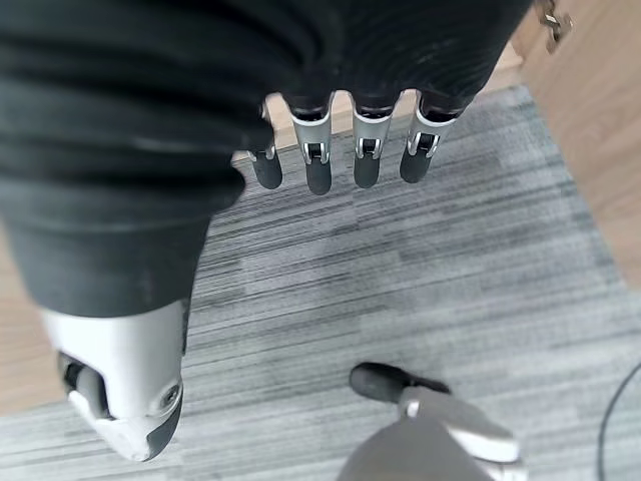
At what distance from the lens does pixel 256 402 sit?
0.642 m

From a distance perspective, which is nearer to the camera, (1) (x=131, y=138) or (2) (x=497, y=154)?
(1) (x=131, y=138)

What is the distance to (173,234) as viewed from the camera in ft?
0.194

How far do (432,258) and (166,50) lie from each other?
0.630 meters

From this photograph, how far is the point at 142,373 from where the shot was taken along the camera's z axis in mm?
77

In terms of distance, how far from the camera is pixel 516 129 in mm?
615

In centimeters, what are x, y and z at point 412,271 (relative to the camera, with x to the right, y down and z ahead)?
(20.8, 2.8, 61.8)

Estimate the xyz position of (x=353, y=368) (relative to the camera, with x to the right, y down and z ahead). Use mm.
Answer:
(93, 216, 618)

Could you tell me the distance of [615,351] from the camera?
55.0 cm

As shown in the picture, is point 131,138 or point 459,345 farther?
point 459,345

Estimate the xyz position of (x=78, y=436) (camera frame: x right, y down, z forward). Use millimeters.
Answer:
(-499, 395, 702)

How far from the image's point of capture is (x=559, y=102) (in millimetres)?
471

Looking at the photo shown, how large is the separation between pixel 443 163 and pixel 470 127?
0.289 ft

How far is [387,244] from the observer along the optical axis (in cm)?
63.2

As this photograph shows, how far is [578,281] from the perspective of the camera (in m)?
0.570

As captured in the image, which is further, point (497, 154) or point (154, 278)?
point (497, 154)

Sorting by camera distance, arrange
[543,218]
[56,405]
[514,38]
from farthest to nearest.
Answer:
[56,405], [543,218], [514,38]

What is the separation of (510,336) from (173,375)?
64.7 cm

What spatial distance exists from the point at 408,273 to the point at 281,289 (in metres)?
0.255

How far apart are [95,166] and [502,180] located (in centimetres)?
70.5

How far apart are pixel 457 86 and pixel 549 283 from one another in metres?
0.641

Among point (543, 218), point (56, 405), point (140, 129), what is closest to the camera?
point (140, 129)

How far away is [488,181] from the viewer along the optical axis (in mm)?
612
